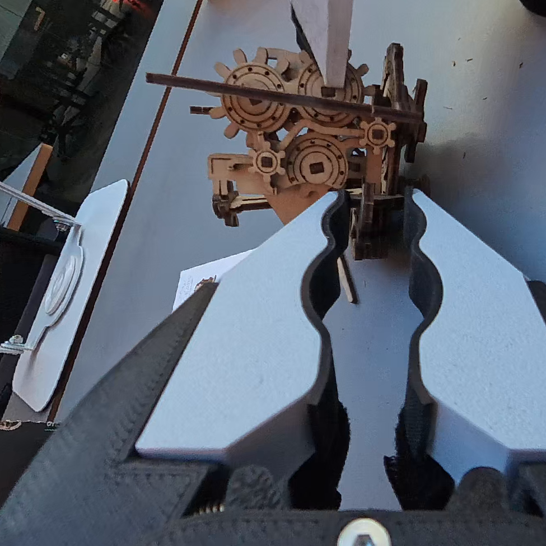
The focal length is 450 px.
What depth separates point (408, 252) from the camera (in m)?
0.163

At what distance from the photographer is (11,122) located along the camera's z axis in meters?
4.153

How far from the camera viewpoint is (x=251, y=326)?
8.9 centimetres

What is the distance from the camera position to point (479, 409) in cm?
6.5

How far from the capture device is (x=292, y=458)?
7.7cm

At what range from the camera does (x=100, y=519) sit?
66 mm

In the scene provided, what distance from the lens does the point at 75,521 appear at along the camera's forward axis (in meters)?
0.067

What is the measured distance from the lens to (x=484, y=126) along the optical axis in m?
0.148
